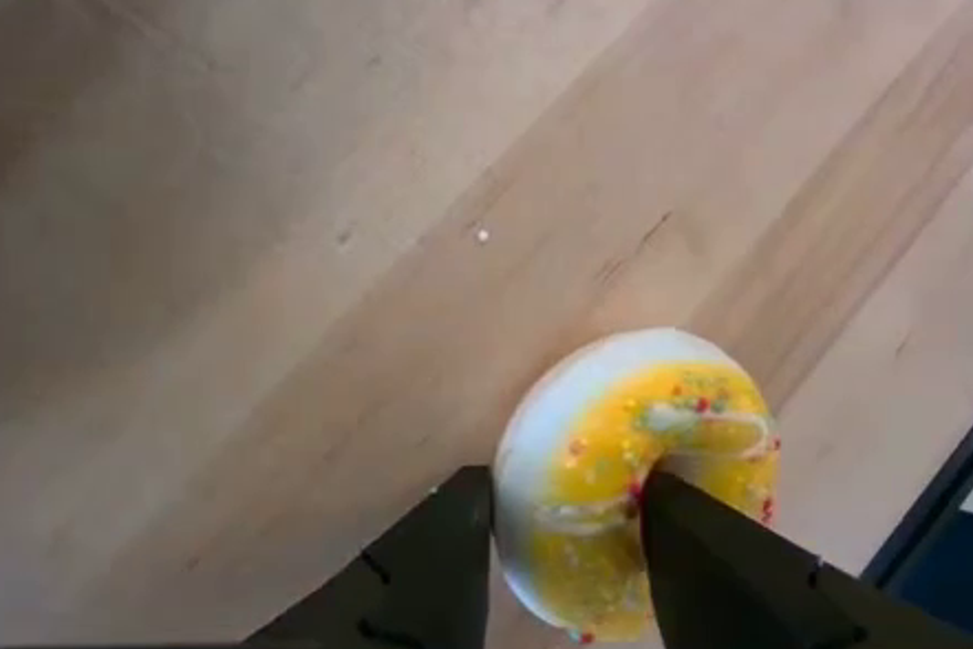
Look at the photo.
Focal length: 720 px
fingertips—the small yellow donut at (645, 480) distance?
1.4 cm.
